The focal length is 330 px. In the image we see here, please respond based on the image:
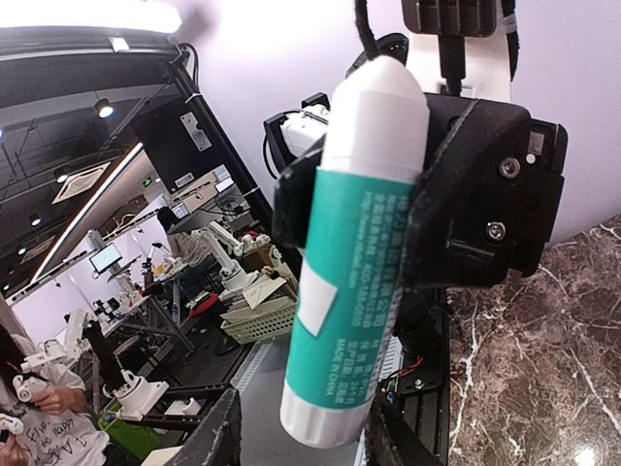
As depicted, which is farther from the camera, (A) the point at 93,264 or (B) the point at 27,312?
(A) the point at 93,264

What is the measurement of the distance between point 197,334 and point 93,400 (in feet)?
5.064

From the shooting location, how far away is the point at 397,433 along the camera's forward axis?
0.227ft

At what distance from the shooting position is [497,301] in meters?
0.501

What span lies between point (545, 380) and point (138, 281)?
3520 millimetres

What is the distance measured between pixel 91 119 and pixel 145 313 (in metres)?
2.550

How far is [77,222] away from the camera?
4306 mm

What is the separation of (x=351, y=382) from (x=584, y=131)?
69.1cm

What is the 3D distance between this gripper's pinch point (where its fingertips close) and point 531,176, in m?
0.112

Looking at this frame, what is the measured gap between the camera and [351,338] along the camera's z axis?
0.064 metres

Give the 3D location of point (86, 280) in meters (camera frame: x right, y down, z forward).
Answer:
(-2.208, 0.474, 2.918)

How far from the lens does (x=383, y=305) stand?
0.063 m

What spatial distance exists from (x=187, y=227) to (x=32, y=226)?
15.070 feet

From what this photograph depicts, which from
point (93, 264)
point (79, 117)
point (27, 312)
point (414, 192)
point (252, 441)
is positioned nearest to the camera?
point (414, 192)

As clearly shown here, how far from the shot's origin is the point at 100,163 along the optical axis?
13.268 ft

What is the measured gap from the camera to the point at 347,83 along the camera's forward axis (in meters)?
0.060

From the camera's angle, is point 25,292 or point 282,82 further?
point 25,292

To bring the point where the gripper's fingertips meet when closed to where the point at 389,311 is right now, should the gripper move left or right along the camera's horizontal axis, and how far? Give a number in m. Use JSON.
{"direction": "right", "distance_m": 0.017}

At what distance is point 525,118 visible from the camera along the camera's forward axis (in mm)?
83

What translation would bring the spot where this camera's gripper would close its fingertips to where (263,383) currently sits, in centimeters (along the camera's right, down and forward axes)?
(-8.4, 27.8, 58.6)

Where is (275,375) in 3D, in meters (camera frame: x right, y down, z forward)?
(-0.058, 0.310, 0.687)

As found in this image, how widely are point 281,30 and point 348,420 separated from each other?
67.2cm

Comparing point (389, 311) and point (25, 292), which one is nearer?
point (389, 311)

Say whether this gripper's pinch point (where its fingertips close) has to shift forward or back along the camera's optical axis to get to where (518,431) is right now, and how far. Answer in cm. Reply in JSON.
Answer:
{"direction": "forward", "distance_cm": 18.5}

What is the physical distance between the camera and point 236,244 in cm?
127.0

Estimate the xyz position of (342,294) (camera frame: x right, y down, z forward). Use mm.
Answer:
(8, 12, 62)

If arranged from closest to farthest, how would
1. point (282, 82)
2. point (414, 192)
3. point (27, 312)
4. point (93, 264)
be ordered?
1. point (414, 192)
2. point (282, 82)
3. point (27, 312)
4. point (93, 264)
